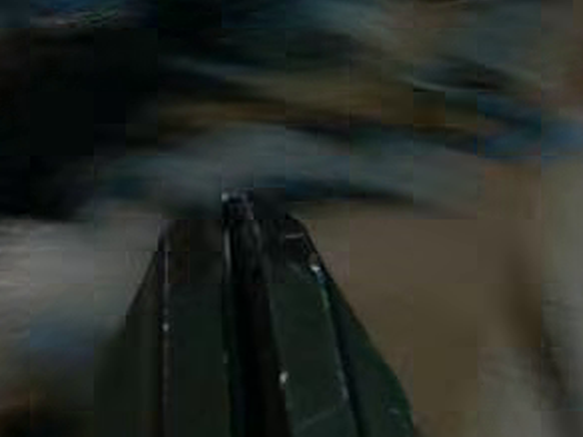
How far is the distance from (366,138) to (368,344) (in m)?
0.307

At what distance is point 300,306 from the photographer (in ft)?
0.267

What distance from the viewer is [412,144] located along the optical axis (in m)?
0.379

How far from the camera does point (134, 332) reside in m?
0.085

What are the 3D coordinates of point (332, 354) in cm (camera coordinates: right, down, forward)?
(0.3, 1.2, 7.8)

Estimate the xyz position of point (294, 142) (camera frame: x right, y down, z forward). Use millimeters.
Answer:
(1, -35, 378)

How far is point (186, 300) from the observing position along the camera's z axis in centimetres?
8.3

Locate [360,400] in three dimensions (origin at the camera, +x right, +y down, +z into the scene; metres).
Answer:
(0.006, 0.016, 0.075)

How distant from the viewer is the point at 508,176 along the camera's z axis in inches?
14.12

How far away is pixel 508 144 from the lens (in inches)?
14.93

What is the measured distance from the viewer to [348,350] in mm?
79

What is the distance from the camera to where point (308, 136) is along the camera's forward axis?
0.385 meters

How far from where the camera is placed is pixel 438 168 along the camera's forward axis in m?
0.365
